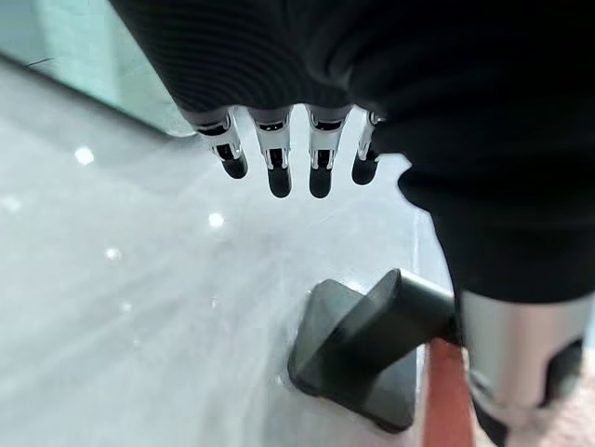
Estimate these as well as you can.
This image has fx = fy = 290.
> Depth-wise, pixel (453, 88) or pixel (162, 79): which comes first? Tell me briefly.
pixel (453, 88)
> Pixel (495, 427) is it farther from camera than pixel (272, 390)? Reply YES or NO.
NO.
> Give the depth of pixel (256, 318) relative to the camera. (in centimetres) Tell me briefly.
Roughly 17.7 cm.
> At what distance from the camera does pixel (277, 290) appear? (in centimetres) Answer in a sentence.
That's 19.4 cm.
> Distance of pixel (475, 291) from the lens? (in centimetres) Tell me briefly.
Depth: 7.7 cm.
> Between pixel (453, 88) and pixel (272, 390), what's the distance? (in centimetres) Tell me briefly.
Around 15.5 cm, point to point.
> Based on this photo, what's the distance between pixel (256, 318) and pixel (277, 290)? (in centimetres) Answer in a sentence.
They're about 2.5 cm apart.
